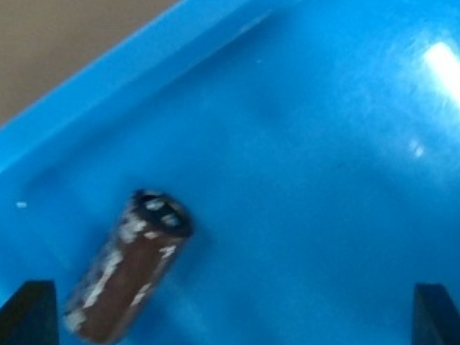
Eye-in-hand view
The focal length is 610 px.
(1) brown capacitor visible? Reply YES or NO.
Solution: YES
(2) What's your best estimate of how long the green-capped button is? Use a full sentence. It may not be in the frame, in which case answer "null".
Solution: null
